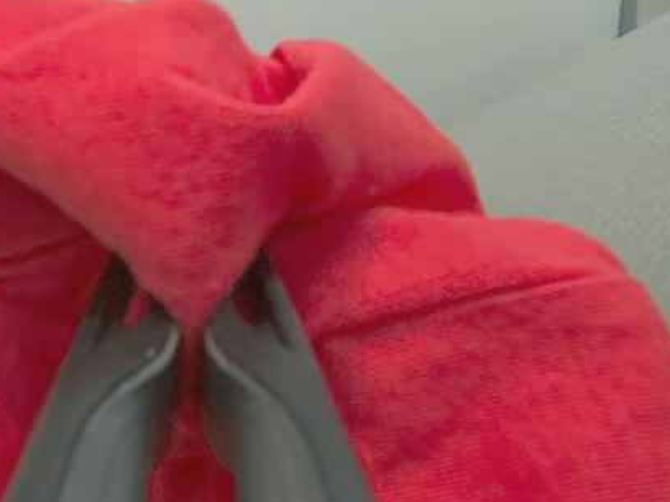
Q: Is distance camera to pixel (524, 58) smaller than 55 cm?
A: No.
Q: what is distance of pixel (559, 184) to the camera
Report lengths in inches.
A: Around 21.8 in.
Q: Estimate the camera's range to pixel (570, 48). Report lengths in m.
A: Around 1.281 m.
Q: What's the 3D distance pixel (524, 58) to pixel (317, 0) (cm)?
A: Around 45.0 cm.
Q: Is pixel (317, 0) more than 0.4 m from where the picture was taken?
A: Yes.
